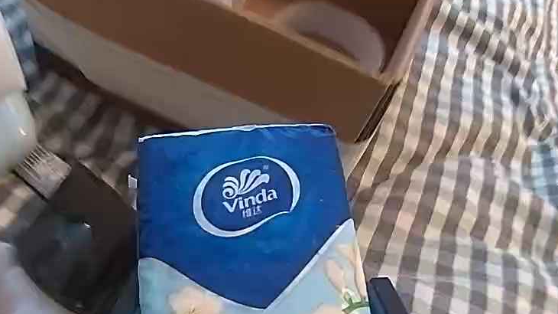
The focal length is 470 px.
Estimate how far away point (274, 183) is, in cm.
11.0
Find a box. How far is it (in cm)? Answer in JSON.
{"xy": [186, 32], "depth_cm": 20.3}
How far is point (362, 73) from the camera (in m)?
0.18
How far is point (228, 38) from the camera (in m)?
0.20
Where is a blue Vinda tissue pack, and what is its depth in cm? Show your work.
Pixel: (248, 246)
Endpoints: (137, 291), (363, 269)
Size in the image = √((363 − 137)² + (291 − 269)²) = 227 px
Actual size ≈ 5.0 cm
Depth = focal length × actual size / size in the image = 470 × 5.0 / 227 = 10.4 cm
